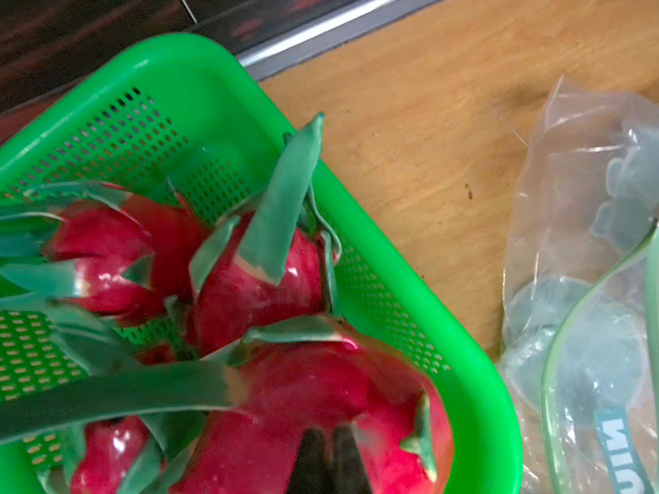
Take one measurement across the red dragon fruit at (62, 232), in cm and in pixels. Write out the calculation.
Physical size ≈ 7.7 cm
Opposite edges: (43, 299), (77, 181)
Apparent size = √((77 - 43)² + (299 - 181)²) = 123 px
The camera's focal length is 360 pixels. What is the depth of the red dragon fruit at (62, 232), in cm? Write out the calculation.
Distance = focal length · physical size / apparent size = 360 · 7.7 / 123 = 22.5 cm
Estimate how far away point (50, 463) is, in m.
0.225
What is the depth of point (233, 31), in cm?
35.0
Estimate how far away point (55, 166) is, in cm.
27.5
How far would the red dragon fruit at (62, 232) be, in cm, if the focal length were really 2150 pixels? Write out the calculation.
Distance = focal length · physical size / apparent size = 2150 · 7.7 / 123 = 134.6 cm
